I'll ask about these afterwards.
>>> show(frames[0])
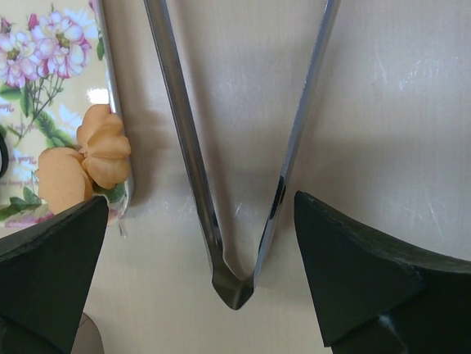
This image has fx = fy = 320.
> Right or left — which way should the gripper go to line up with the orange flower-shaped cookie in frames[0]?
left
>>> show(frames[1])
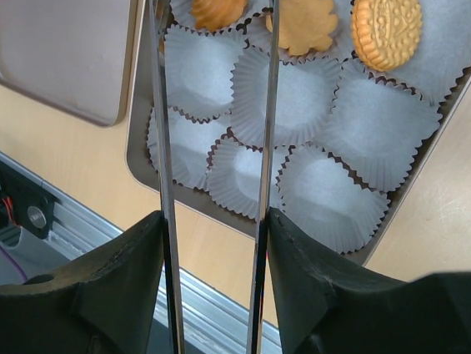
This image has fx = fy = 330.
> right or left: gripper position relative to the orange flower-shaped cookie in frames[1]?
left
